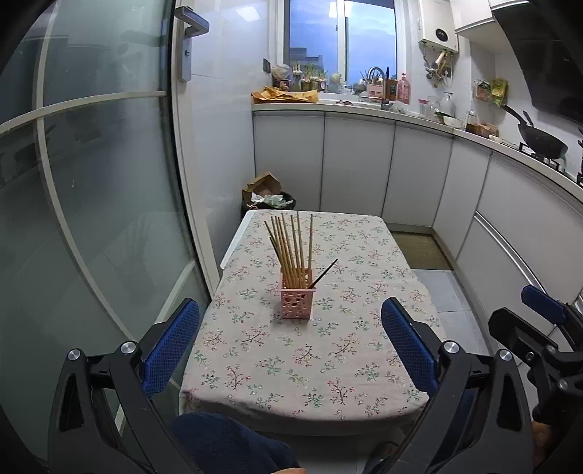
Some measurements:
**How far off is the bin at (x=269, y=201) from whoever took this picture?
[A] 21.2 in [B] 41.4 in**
B

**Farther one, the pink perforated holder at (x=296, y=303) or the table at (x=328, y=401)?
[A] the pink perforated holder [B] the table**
A

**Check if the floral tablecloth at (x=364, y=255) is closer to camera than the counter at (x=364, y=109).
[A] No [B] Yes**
B

